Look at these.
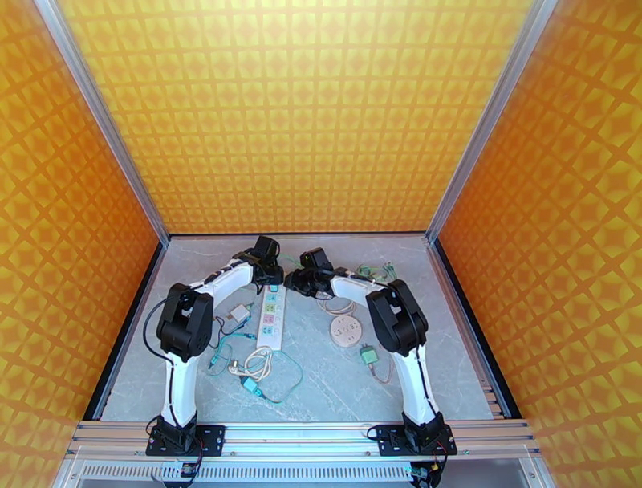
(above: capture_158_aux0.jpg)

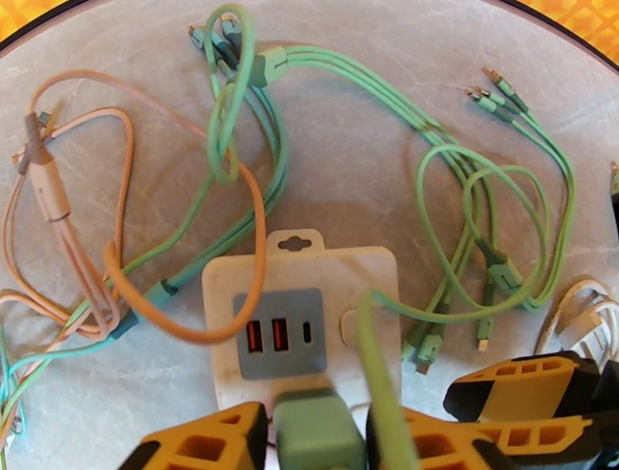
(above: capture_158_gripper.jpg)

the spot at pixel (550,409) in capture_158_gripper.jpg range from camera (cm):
10
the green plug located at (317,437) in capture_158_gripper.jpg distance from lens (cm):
8
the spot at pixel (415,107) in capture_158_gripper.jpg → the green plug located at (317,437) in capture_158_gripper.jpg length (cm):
17
